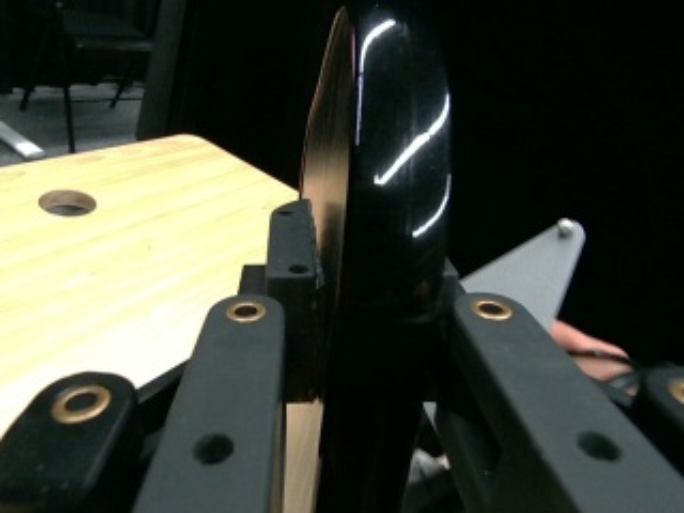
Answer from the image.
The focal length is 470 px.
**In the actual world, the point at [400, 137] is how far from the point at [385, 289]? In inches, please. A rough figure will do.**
1

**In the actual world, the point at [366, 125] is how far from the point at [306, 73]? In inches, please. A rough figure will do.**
51

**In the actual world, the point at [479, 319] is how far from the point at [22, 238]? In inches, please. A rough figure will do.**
16

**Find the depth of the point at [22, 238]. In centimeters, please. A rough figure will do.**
36

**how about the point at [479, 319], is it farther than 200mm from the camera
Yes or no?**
no

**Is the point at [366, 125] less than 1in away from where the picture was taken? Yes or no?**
no

